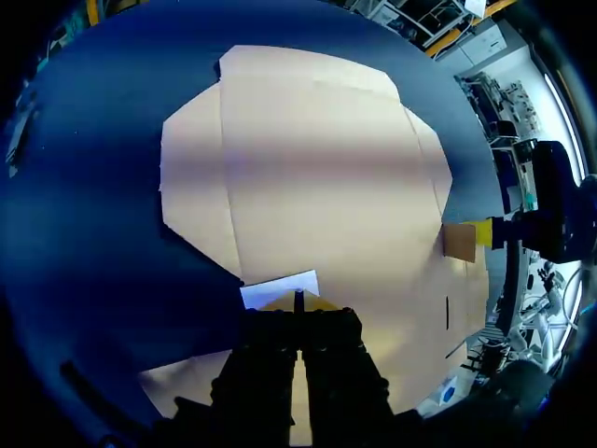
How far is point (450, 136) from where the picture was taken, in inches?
8.4
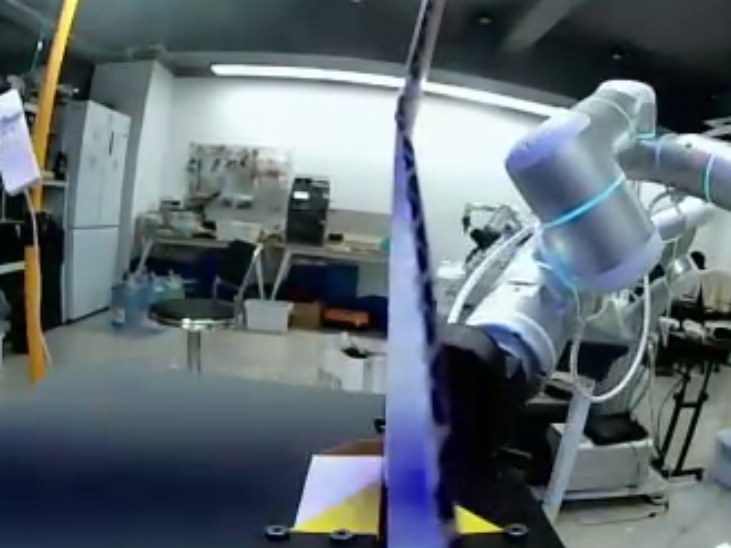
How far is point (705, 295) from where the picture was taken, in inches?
148.4
